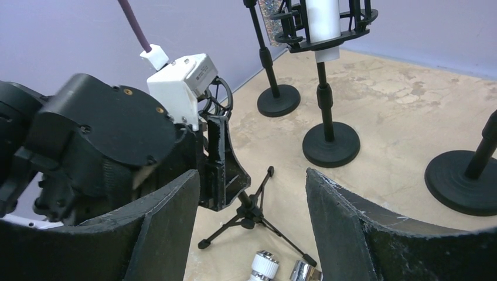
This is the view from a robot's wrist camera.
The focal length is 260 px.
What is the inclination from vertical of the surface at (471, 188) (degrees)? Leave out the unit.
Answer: 86
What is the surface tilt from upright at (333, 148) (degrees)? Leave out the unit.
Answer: 85
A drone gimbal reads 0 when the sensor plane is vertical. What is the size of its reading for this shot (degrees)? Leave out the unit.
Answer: 44
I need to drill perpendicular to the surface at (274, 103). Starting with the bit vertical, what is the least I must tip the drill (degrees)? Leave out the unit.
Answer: 5
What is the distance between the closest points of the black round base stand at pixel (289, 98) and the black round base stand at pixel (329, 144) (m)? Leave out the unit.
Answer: 0.092
